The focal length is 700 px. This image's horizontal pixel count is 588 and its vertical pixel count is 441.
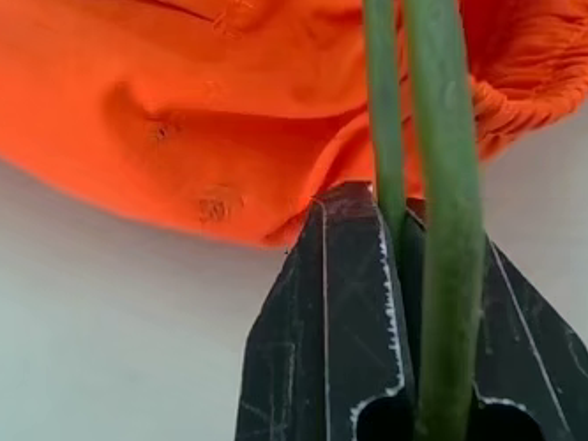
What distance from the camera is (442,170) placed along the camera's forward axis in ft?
0.201

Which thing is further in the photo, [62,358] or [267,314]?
[62,358]

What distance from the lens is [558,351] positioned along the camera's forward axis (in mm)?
63

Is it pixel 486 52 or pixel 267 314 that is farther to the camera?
pixel 486 52

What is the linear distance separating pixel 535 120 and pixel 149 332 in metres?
0.079

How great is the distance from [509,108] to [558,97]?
0.58 inches

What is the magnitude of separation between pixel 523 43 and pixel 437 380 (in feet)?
0.293

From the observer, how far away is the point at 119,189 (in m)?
0.121

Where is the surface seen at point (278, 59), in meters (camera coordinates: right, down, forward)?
(-0.003, -0.031, 0.134)

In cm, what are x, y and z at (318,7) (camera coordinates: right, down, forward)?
(0.5, -4.3, 13.7)

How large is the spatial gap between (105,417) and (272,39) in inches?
2.98

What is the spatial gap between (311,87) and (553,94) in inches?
1.72

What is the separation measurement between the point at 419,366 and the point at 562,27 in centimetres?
9.2

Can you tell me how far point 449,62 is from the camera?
2.35 inches

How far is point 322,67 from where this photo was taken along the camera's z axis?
0.427 ft

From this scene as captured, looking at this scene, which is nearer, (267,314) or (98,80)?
(267,314)

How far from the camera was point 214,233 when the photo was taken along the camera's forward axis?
0.119m

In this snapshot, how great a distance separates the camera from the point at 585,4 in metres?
0.129

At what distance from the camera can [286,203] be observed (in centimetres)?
11.9

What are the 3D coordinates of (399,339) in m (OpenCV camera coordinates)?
(0.009, 0.010, 0.062)

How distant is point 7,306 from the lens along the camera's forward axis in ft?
0.431
